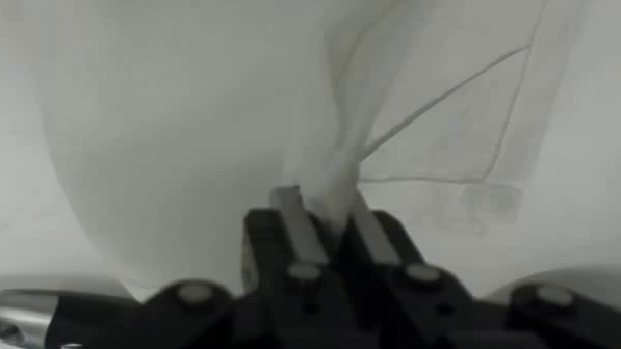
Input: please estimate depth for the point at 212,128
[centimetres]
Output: 29.3 cm.
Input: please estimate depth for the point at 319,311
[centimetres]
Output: 12.2 cm.
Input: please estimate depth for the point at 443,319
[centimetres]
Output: 12.3 cm.
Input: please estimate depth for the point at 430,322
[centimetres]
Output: 12.1 cm.
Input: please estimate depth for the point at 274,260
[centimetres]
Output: 14.6 cm.
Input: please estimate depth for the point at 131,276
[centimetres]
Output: 33.2 cm.
